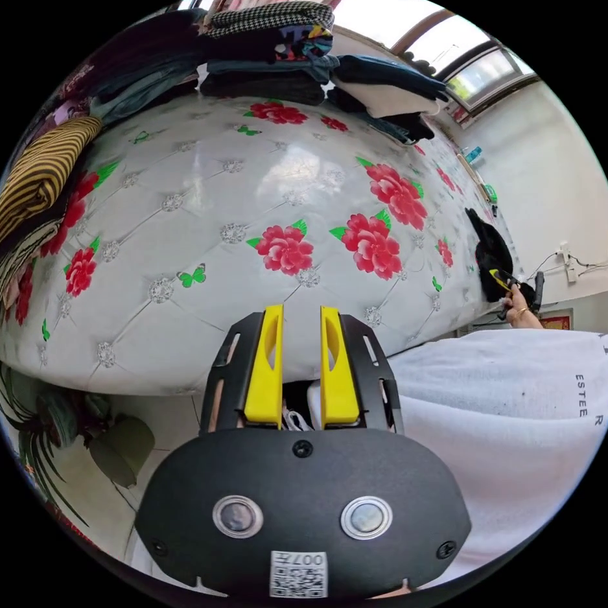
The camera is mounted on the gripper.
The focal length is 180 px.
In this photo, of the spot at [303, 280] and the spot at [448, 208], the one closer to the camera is the spot at [303, 280].
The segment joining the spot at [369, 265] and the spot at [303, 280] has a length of 0.155 m.
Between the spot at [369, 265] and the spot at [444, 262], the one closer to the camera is the spot at [369, 265].
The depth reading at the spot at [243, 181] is 0.321 m.
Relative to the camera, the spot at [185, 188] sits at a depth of 0.280 m.
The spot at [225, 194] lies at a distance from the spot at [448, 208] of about 0.850 m.
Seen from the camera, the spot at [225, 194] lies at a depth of 0.305 m.
